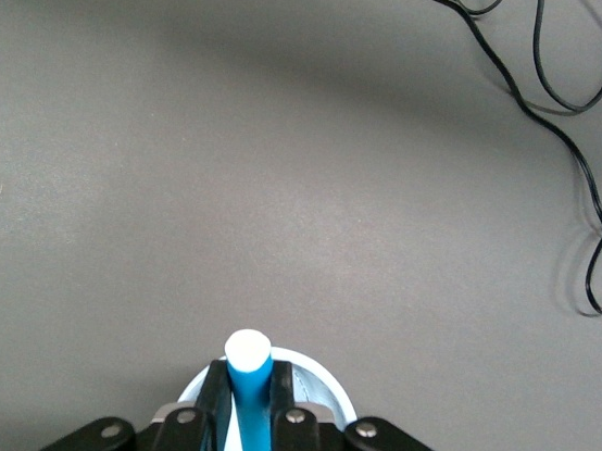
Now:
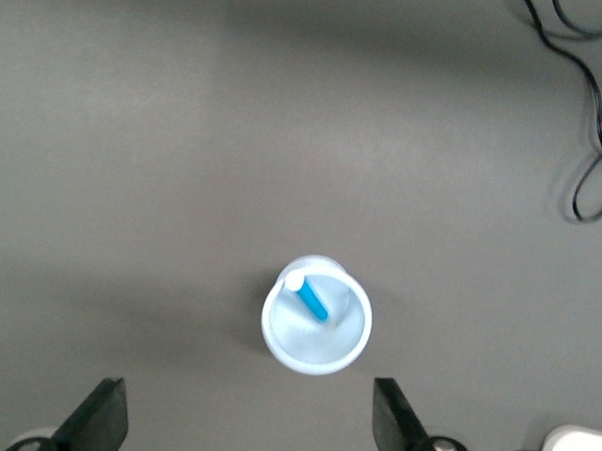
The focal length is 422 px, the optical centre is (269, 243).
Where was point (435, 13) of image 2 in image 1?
[406, 69]
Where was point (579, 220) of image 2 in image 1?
[598, 312]
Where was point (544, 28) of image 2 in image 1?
[523, 98]
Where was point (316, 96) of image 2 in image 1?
[269, 141]
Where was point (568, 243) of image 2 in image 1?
[588, 346]
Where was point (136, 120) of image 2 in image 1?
[18, 148]
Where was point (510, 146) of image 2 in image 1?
[503, 220]
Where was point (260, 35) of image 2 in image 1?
[202, 66]
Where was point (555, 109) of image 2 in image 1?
[546, 182]
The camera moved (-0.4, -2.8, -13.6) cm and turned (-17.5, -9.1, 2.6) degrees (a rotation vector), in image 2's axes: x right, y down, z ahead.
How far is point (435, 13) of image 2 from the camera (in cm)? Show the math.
In image 1: (406, 69)
Lens distortion: small
Without the rotation = (406, 69) rotated by (17.5, 9.1, -2.6) degrees = (512, -144)
Shift in y = -144 - 13 = -157 px
Pixels from centre = -144 - 243 = -387 px
Depth = (focal length * move down - pixels from centre * move ahead) / shift = (422 * (-2.8) - (-387) * (-13.6)) / (-157) = (-1181.6 - 5263.2) / (-157) = -6444.8 / (-157) = 41.0 cm
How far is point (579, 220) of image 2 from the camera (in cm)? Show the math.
In image 1: (598, 312)
Lens distortion: small
Without the rotation = (598, 312) rotated by (17.5, 9.1, -2.6) degrees = (723, 163)
Shift in x = 723 - 579 = 144 px
Pixels from centre = 723 - 269 = 454 px
Depth = (focal length * move right - pixels from centre * move ahead) / shift = (422 * (-0.4) - 454 * (-13.6)) / 144 = (-168.8 - (-6174.4)) / 144 = 6005.6 / 144 = 41.7 cm
